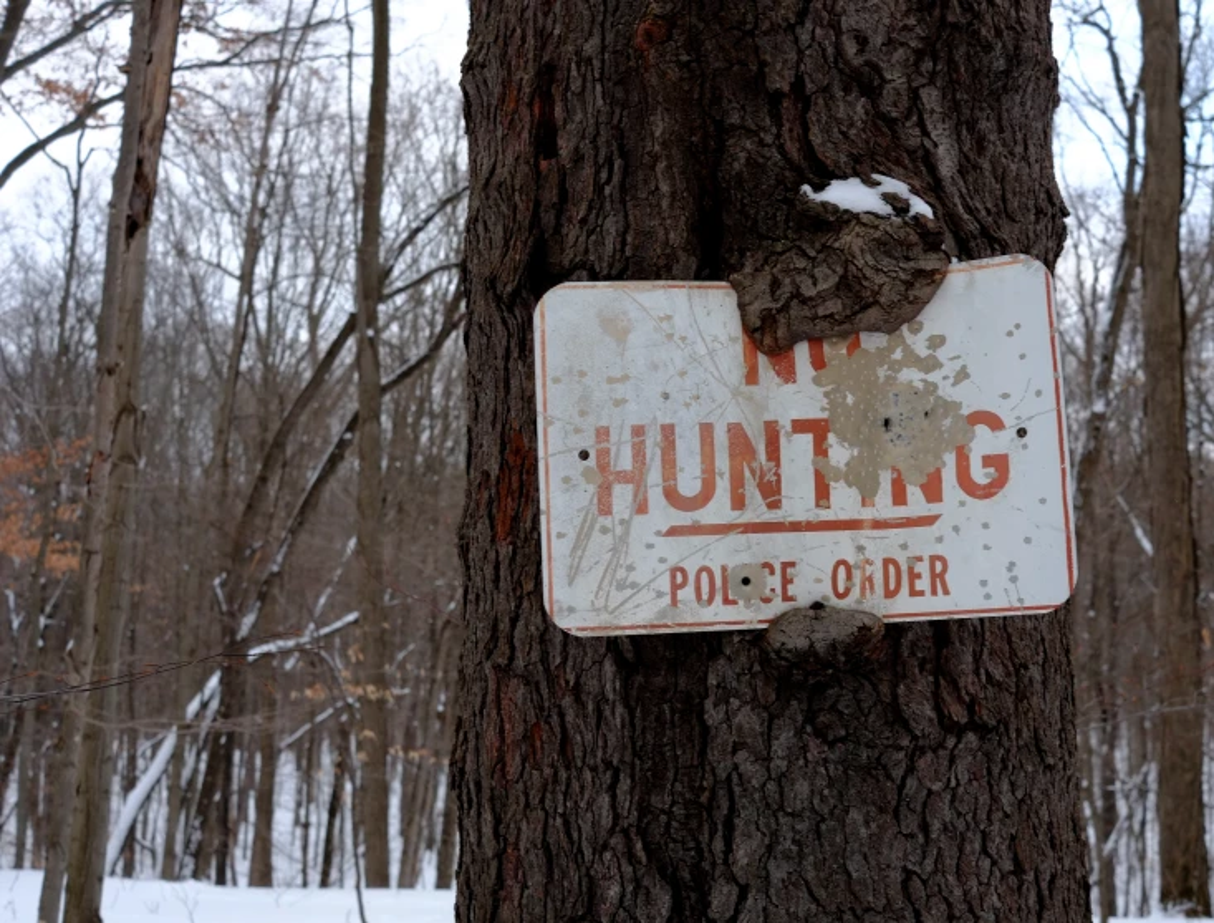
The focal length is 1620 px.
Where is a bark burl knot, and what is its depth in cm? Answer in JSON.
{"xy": [838, 272], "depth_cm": 140.2}
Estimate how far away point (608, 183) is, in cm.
146.2
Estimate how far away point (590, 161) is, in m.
1.466
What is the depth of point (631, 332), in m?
1.429
